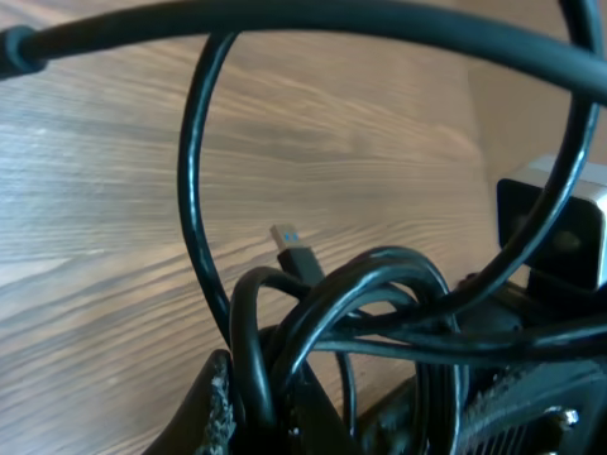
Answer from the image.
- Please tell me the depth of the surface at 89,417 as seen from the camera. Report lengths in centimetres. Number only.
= 23.7
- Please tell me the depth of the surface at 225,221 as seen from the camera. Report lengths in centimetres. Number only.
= 34.5
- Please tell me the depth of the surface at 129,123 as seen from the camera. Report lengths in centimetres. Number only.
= 28.6
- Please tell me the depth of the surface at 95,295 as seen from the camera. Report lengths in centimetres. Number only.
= 25.0
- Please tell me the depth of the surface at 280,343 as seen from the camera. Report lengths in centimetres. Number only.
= 8.8
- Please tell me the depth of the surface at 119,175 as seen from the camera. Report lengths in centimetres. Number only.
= 27.4
